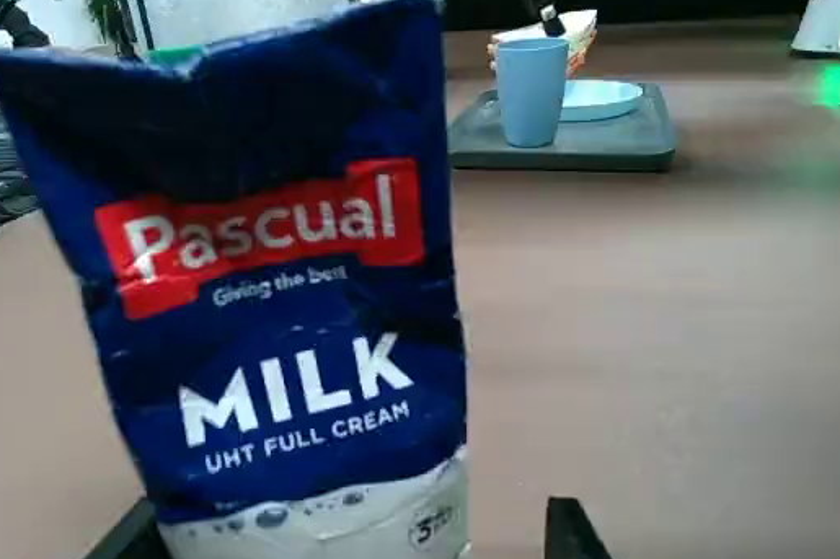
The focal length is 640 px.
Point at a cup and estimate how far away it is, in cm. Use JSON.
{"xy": [530, 64], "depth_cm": 64.7}
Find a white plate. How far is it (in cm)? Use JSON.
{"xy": [592, 100], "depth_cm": 79.3}
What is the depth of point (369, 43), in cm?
9.7
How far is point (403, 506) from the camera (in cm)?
13.4
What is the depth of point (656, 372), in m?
0.34
